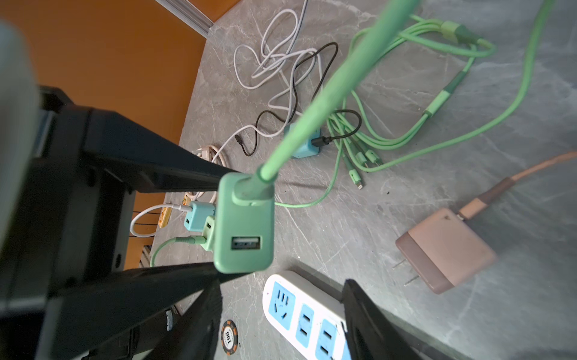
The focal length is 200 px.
1. Is the power strip at [303, 311] located at the right of the gripper, in this picture? (yes/no)
Yes.
2. How far ahead of the fingertips is the power strip at [303, 311], measured along the gripper's pointing direction? Round it.
Roughly 6 centimeters.
